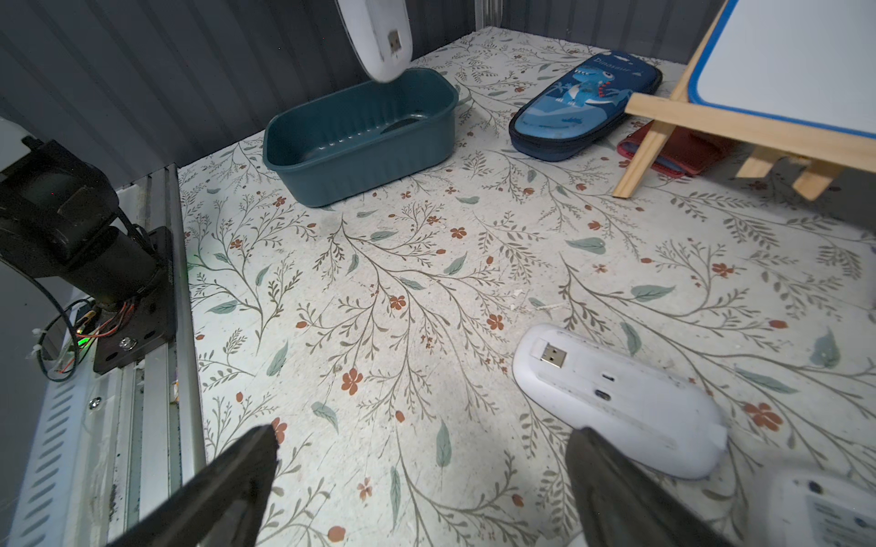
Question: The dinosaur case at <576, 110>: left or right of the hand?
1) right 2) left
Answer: 1)

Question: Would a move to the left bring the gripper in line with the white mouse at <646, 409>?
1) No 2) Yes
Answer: 1)

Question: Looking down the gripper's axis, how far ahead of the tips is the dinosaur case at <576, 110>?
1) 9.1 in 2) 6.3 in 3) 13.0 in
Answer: 3)

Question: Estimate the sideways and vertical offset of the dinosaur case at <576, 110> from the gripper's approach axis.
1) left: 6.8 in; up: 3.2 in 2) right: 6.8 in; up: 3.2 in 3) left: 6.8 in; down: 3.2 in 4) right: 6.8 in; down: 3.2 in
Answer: 2)

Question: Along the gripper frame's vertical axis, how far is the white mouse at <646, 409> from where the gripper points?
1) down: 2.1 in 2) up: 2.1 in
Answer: 1)

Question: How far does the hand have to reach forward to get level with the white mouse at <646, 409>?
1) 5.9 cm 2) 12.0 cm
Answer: 1)

